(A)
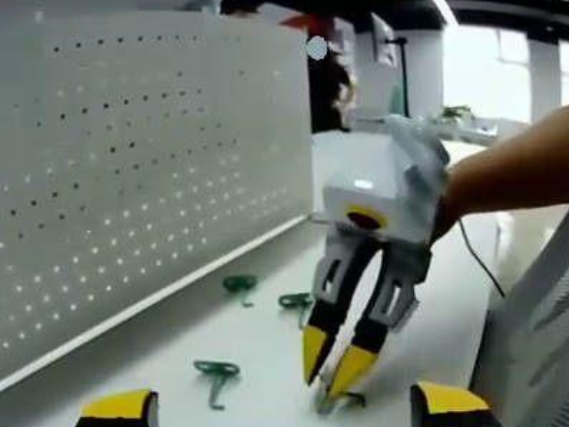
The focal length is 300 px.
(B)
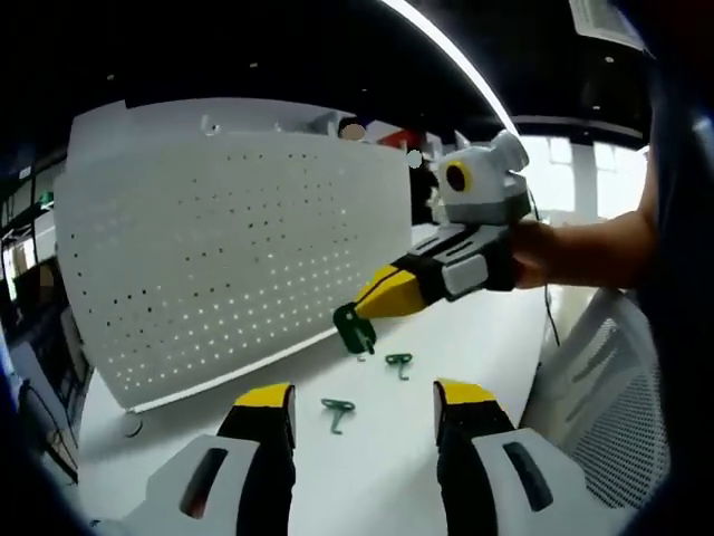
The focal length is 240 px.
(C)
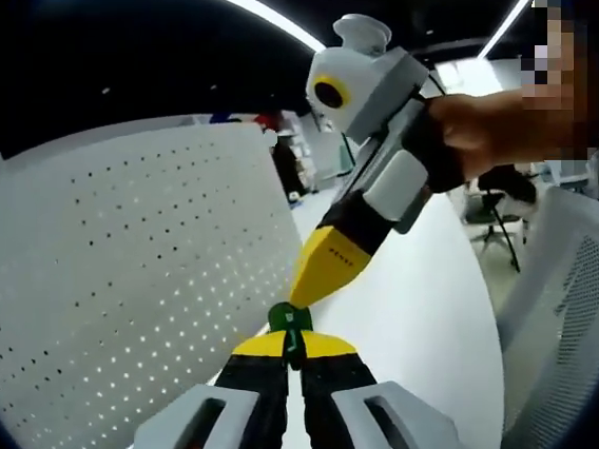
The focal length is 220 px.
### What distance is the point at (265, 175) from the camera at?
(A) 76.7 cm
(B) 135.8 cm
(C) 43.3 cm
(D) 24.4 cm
C

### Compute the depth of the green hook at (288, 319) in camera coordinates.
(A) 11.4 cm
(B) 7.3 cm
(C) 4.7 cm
A

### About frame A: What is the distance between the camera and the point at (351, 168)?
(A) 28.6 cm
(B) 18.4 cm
B

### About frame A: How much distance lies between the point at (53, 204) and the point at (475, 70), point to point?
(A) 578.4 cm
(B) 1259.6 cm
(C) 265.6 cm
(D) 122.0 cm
A

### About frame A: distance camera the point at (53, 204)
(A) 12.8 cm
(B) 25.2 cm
B

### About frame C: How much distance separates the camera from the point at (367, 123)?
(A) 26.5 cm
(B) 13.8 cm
B

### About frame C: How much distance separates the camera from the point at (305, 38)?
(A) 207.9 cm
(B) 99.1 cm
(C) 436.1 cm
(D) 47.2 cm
A

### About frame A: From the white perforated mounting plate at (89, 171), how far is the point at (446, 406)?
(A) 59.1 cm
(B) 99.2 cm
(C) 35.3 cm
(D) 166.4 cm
C

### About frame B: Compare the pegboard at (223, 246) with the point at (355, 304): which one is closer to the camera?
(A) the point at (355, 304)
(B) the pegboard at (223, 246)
A

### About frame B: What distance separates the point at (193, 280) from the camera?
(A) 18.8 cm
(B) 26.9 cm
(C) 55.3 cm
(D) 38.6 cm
B

